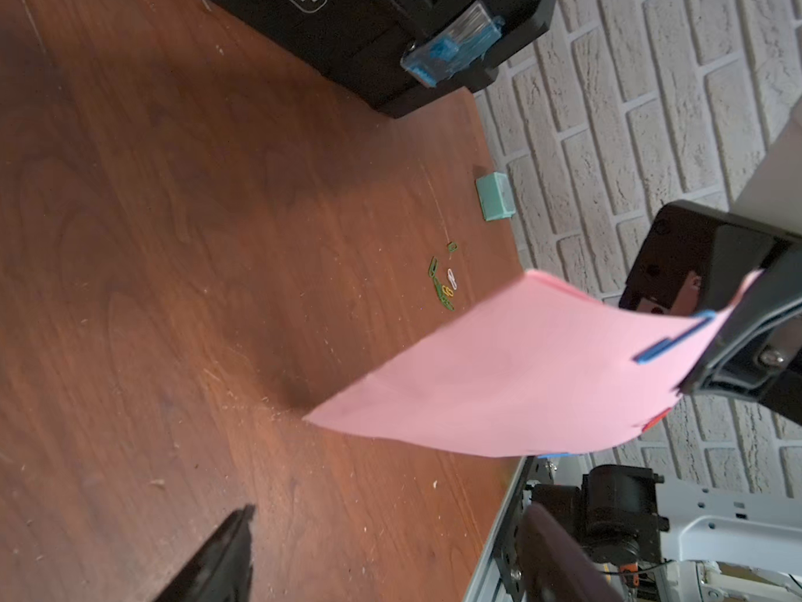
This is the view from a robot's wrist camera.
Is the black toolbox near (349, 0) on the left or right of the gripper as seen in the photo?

left

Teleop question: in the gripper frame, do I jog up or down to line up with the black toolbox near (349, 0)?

up

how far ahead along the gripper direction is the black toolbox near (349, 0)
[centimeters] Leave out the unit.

26.3

